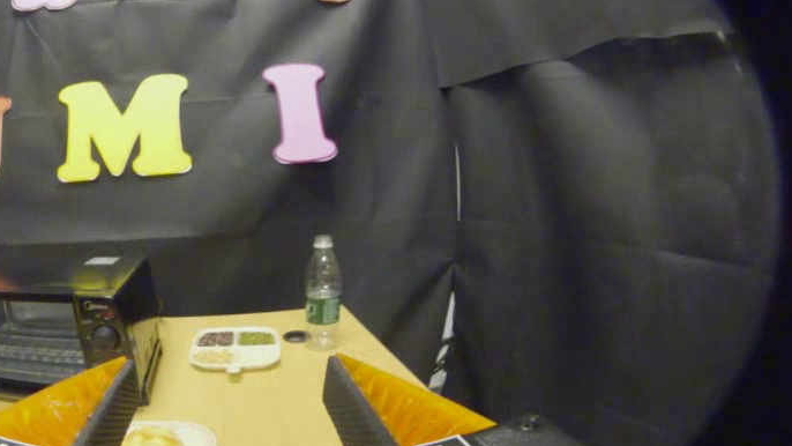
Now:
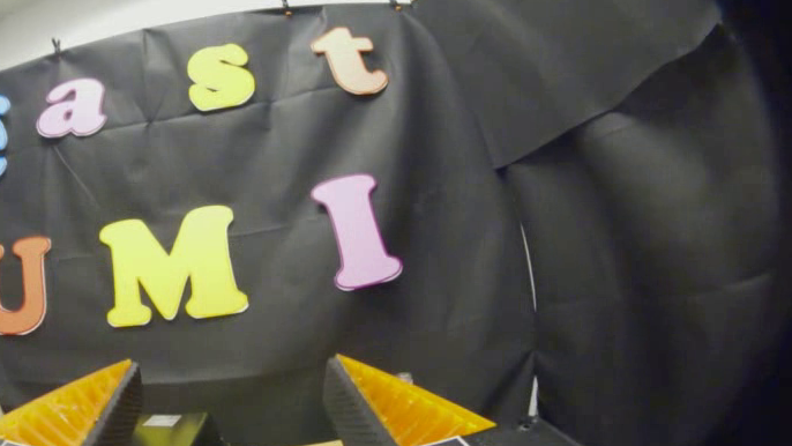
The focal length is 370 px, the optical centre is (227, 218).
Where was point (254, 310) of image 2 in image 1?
[196, 172]
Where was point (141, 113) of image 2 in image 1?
out of view
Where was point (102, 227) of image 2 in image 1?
[62, 88]
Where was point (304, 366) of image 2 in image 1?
[237, 233]
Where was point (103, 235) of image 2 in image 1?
[62, 95]
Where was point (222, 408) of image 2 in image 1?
[158, 259]
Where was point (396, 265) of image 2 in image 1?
[332, 148]
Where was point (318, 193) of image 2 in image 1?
[269, 74]
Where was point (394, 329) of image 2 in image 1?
[323, 210]
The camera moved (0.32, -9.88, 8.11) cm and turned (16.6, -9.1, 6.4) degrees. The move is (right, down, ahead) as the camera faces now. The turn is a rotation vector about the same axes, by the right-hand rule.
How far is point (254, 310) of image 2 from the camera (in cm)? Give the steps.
Match in image 1: (196, 172)
Lens distortion: too large to triangulate
Depth ≈ 84.2 cm
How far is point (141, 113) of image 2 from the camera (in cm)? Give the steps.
Match in image 1: out of view, so can't triangulate
Depth ≈ 103.1 cm
